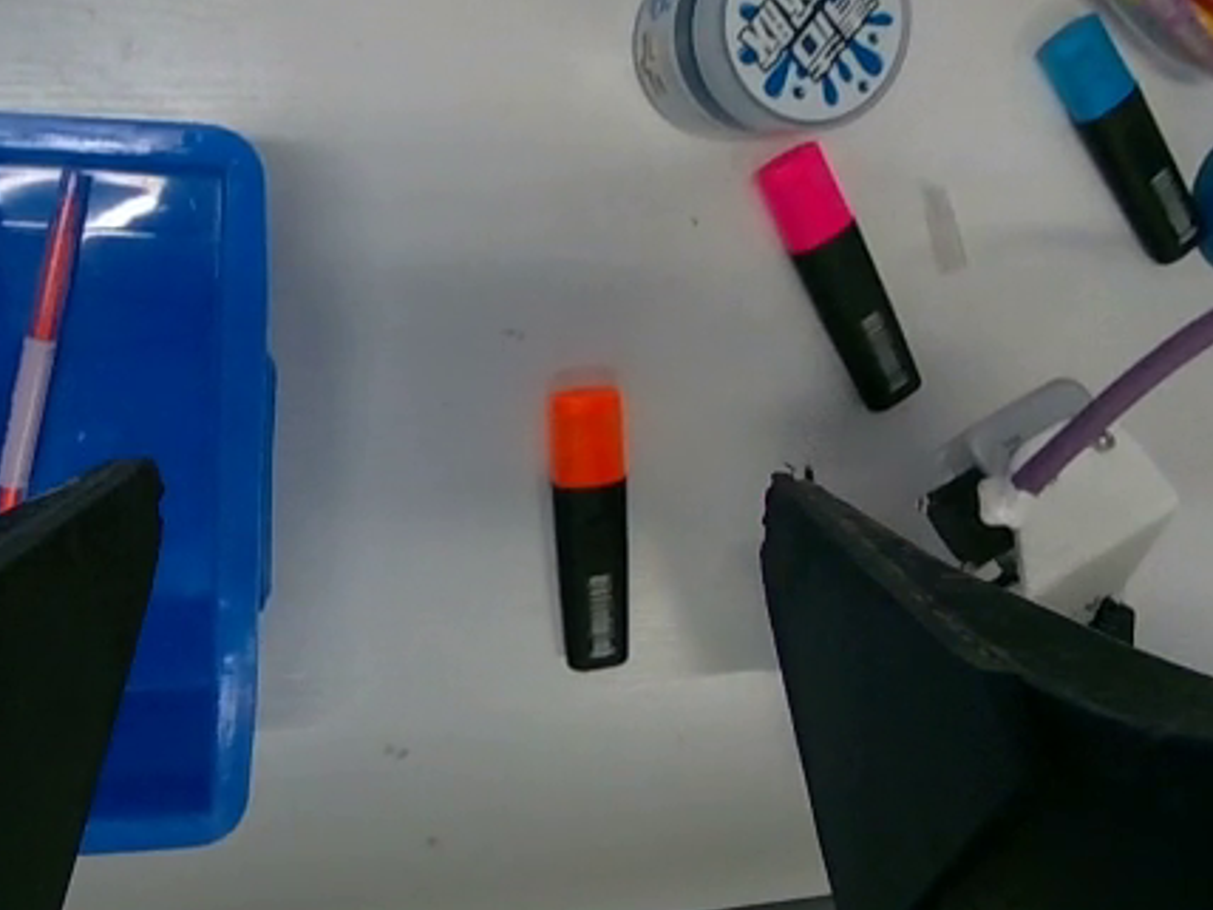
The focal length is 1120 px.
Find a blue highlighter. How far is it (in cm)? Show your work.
Pixel: (1112, 174)
Edges: (1093, 158), (1155, 124)
Size in pixels = √((1155 - 1093)² + (158 - 124)²) = 71 px
Actual size ≈ 2.5 cm
Distance = focal length · actual size / size in pixels = 1120 · 2.5 / 71 = 39.4 cm
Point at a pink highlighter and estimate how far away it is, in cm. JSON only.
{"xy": [831, 270], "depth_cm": 40.4}
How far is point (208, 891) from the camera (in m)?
0.404
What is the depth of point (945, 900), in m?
0.087
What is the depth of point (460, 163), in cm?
38.2
